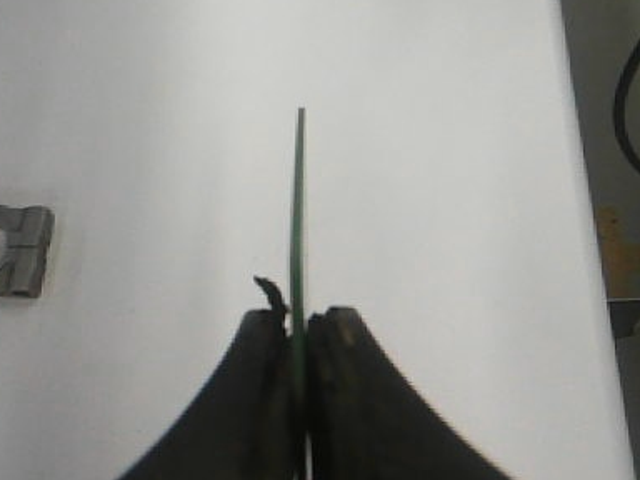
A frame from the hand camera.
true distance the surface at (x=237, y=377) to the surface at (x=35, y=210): 26.9 cm
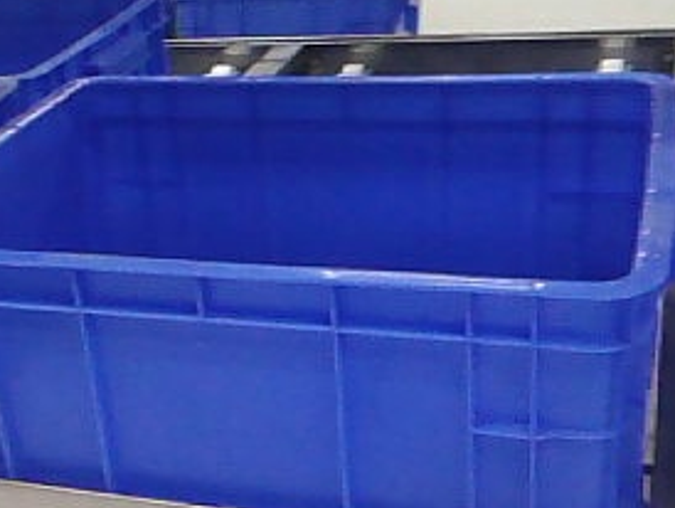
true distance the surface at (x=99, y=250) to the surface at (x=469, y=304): 42.9 cm
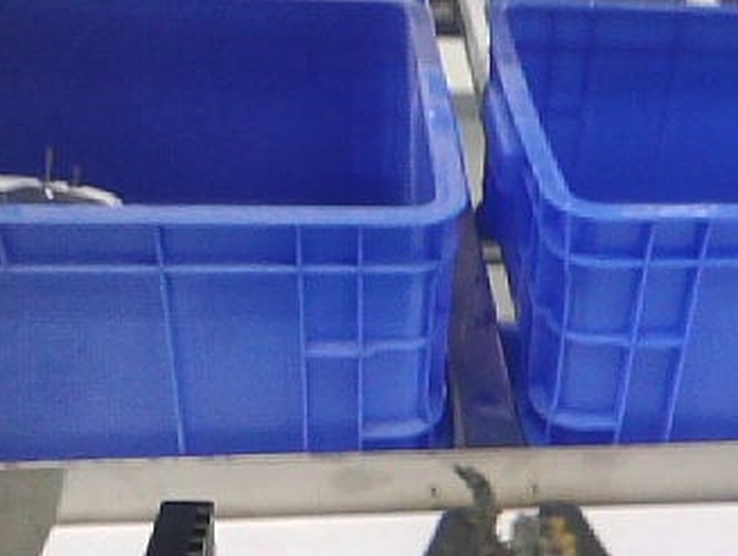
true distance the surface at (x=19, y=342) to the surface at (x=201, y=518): 16.2 cm
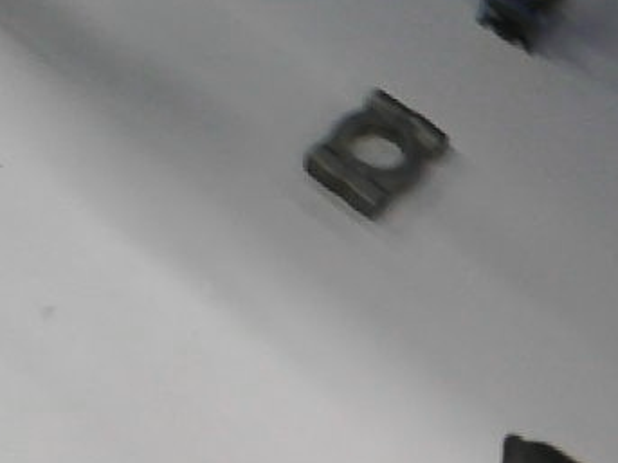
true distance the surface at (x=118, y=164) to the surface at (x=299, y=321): 10.7 cm
